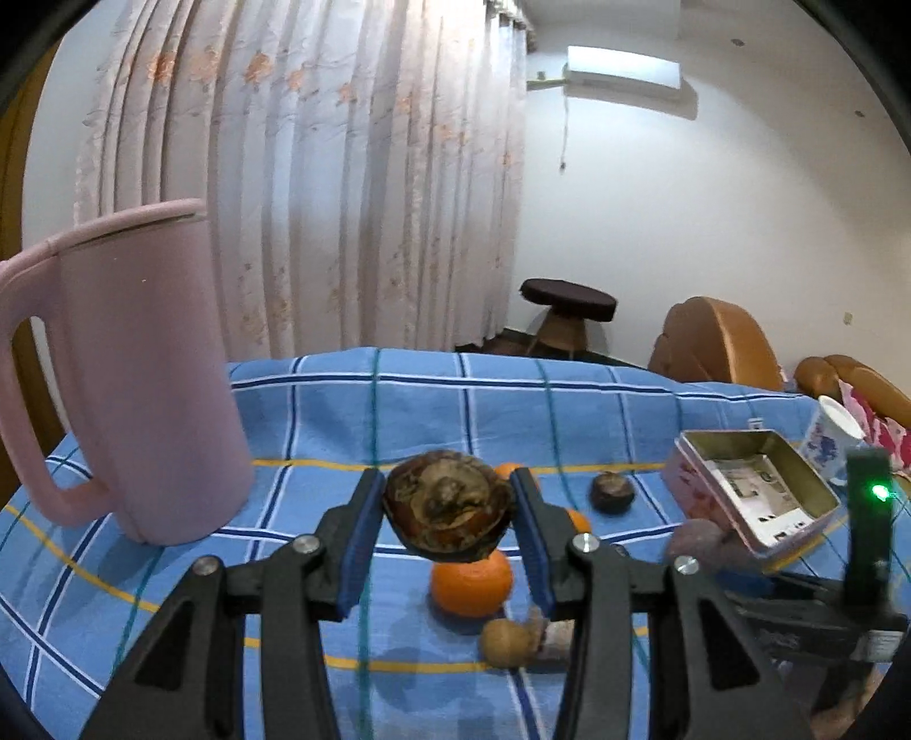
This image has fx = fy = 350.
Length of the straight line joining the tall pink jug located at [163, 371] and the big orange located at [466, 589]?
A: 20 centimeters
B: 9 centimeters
A

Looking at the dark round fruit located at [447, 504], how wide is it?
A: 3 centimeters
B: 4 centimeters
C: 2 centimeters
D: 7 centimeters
B

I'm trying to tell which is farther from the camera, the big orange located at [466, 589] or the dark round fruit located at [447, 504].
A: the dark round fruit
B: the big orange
B

